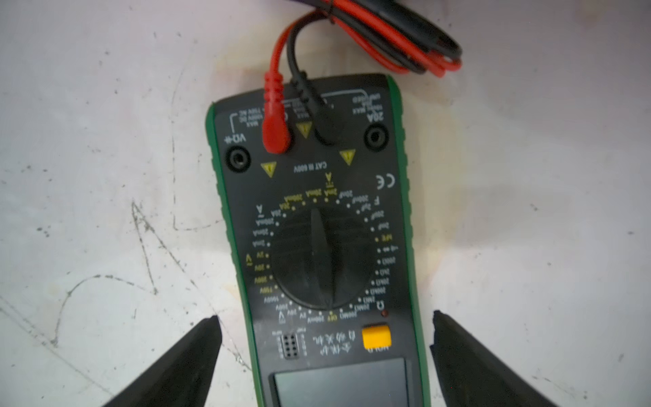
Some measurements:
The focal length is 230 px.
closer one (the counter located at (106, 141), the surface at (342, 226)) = surface at (342, 226)
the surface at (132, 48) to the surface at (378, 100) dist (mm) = 118
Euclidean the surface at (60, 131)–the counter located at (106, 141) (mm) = 23
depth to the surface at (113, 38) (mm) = 107
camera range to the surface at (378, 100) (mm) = 88
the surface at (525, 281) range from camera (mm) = 128
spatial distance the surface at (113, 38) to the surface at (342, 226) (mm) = 135
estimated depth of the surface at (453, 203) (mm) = 120
